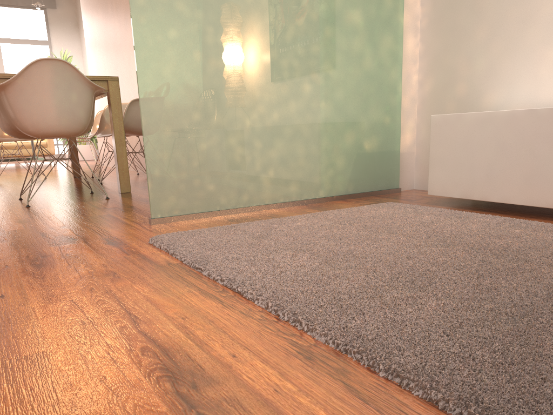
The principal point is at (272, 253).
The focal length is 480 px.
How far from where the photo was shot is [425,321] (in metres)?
0.93

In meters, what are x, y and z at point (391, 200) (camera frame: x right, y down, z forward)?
(0.66, -0.29, 2.63)

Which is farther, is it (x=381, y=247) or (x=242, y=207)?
(x=242, y=207)

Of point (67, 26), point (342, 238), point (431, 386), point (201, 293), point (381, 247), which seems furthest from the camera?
point (67, 26)

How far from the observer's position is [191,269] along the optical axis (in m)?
1.42

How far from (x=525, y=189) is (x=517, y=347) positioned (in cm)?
141

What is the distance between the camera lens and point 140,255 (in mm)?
1610

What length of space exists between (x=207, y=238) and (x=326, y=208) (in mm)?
884

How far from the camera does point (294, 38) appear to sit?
238cm

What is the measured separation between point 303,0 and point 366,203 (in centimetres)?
107

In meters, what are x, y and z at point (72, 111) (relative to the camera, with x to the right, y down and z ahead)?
(-1.25, -0.89, 2.98)

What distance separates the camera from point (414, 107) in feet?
9.70

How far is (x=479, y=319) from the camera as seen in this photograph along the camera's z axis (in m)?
0.92

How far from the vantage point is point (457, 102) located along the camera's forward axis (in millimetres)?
2719

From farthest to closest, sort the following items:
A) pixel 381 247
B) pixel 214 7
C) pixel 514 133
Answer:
pixel 214 7 → pixel 514 133 → pixel 381 247

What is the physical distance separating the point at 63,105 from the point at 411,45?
2.14m

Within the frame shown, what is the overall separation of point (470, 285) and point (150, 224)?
1.48 m

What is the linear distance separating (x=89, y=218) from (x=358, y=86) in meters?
1.61

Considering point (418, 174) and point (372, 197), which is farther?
point (418, 174)

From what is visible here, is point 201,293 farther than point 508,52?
No

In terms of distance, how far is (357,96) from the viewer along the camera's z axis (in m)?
2.66

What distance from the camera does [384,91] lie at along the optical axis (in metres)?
2.75

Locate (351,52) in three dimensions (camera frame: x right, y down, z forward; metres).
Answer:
(0.42, -1.09, 2.58)
